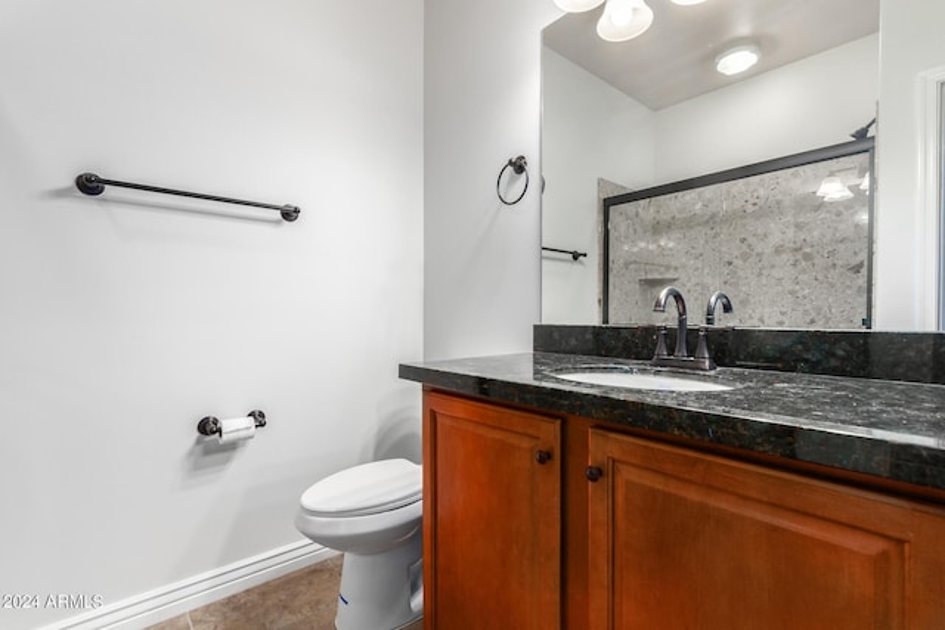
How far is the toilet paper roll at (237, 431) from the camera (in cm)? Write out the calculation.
Edge pixels: (218, 436), (256, 430)
True span ~ 13.0 cm
Span in pixels = sqrt((256 - 218)**2 + (436 - 430)**2) = 38 px
Focal length ~ 430 px
Depth = focal length * true span / span in pixels = 430 * 13.0 / 38 = 147.1 cm
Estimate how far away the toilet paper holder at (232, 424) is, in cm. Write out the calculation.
Edge pixels: (197, 430), (266, 421)
True span ~ 23.5 cm
Span in pixels = sqrt((266 - 197)**2 + (430 - 421)**2) = 70 px
Depth = focal length * true span / span in pixels = 430 * 23.5 / 70 = 144.4 cm
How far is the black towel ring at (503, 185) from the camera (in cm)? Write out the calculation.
Edge pixels: (512, 157), (512, 205)
True span ~ 18.3 cm
Span in pixels = 205 - 157 = 48 px
Depth = focal length * true span / span in pixels = 430 * 18.3 / 48 = 163.9 cm
